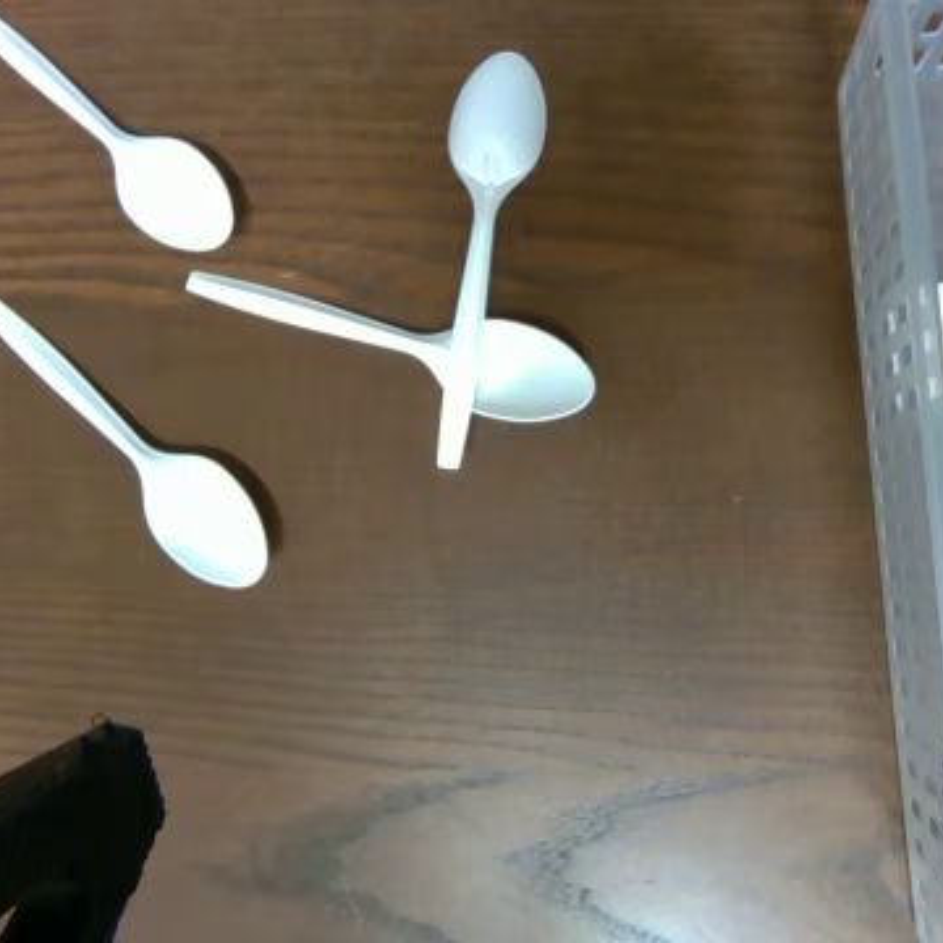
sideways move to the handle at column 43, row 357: Left 7.8 in
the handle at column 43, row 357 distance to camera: 13.3 in
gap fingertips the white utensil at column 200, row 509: 10.2 in
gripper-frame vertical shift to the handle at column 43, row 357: Down 1.4 in
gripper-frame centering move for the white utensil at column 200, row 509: Left 5.0 in, down 3.2 in
